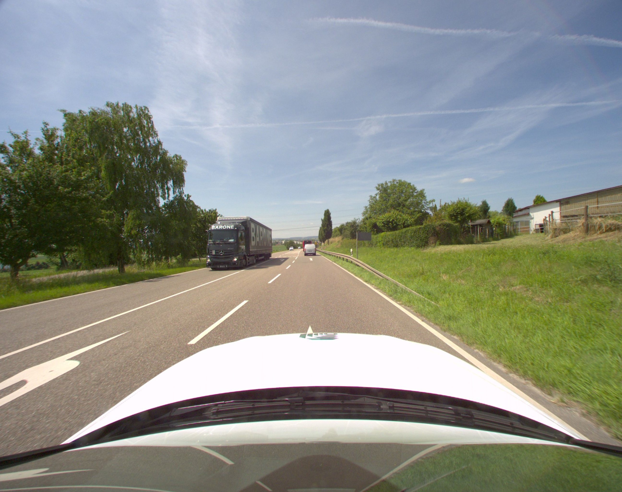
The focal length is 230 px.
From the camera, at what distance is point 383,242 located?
899 inches

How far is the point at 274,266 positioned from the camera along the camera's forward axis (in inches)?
722

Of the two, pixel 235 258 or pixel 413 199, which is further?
pixel 413 199

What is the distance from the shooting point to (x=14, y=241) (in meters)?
10.00

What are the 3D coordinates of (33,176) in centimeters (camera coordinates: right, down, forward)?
(-1228, -293, 1013)

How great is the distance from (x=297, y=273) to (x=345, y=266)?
13.2 ft

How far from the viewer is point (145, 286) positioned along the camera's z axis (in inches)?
397

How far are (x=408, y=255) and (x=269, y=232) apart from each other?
19714 mm

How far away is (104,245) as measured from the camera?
1786 centimetres

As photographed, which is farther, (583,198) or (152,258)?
(583,198)

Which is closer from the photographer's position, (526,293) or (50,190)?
(526,293)

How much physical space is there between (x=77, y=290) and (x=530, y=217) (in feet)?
195

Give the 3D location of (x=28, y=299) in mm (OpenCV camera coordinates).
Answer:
(-8942, 1697, 7255)

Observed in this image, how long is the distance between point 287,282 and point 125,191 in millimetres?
17843

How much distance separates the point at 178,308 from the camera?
6008mm

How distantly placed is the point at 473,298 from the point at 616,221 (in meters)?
9.33

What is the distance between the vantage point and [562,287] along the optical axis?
4.60 metres

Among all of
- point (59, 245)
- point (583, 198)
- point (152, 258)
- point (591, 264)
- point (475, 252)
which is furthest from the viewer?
point (583, 198)

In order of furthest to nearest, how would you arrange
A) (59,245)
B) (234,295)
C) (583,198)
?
(583,198) → (59,245) → (234,295)

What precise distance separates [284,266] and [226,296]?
11049 millimetres

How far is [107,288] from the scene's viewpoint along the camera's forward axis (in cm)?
988

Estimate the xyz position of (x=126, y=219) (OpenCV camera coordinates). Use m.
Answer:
(-14.28, -1.86, 17.56)

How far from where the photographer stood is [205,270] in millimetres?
17011
